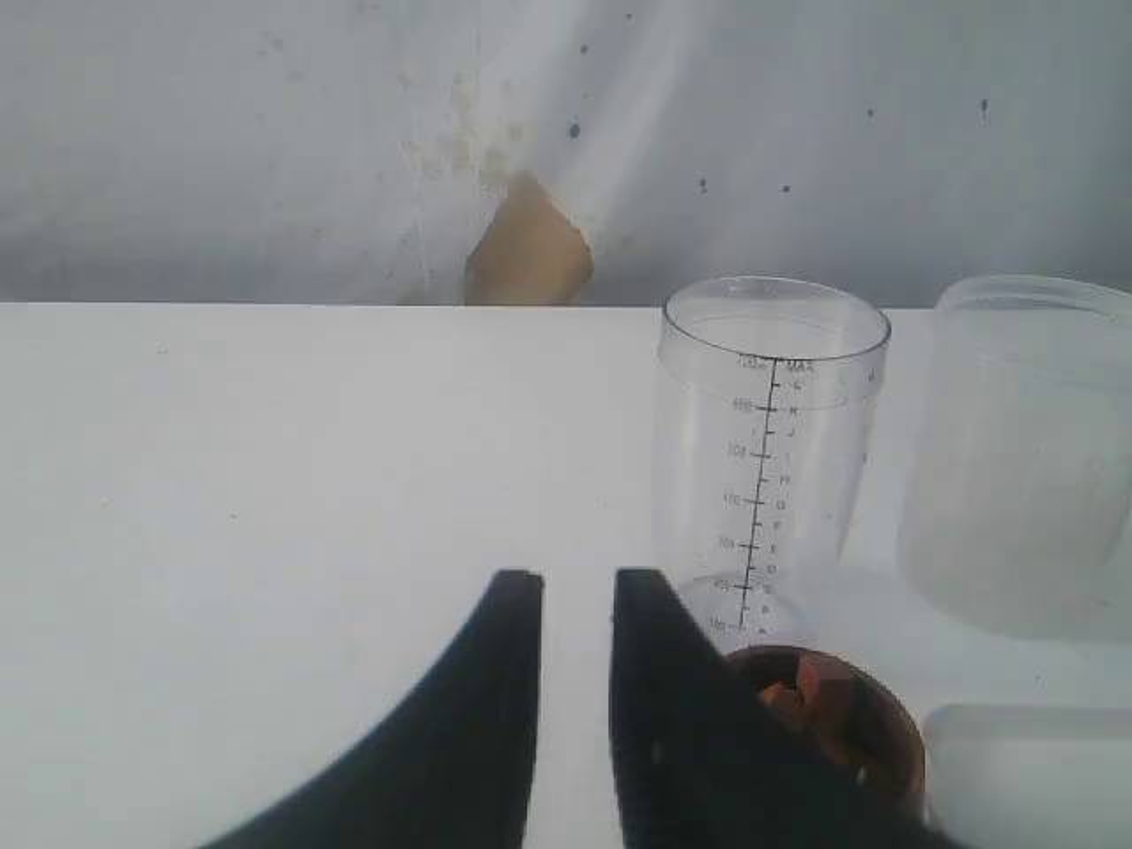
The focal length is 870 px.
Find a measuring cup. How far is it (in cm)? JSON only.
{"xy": [772, 363], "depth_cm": 29.6}
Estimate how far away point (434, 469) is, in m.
0.512
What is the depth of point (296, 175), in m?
0.736
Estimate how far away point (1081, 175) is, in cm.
74.2
